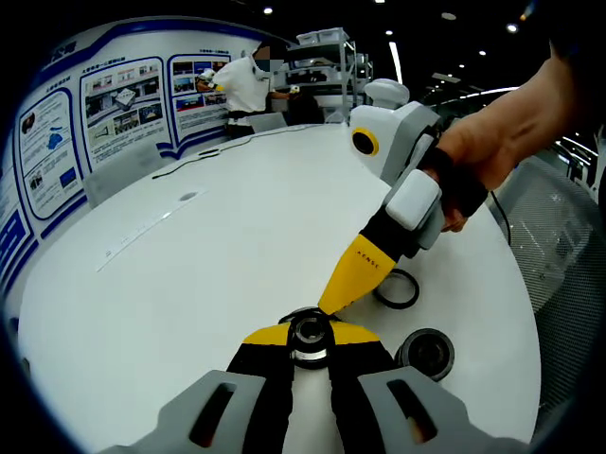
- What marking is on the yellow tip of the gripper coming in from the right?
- Small dark lettering
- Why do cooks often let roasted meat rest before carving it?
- Resting helps the meat hold on to its juices when it is cut.
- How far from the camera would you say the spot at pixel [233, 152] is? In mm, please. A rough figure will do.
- 730 millimetres
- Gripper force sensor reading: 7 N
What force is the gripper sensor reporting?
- 7 N
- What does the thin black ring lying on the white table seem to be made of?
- It seems to be made of rubber.
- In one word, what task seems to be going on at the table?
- Assembly
